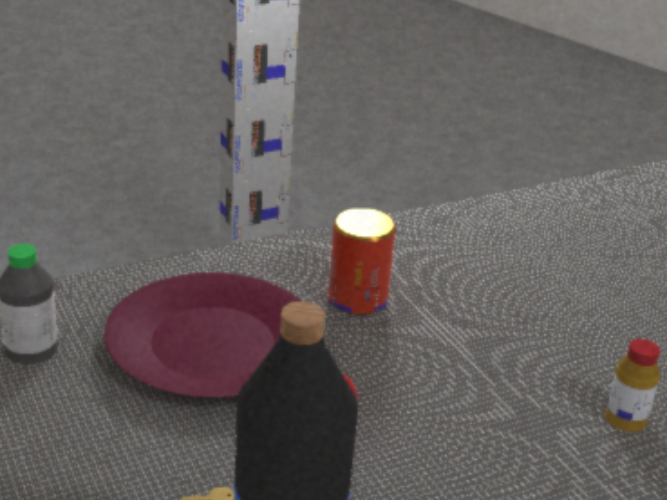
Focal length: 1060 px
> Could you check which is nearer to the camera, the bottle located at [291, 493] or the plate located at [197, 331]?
the bottle
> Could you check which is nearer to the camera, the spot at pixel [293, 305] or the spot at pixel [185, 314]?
the spot at pixel [293, 305]
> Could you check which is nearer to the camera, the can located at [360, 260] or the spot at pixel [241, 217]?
the can located at [360, 260]
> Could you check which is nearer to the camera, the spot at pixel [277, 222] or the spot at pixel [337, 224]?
the spot at pixel [337, 224]
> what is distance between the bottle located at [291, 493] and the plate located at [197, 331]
0.50 meters
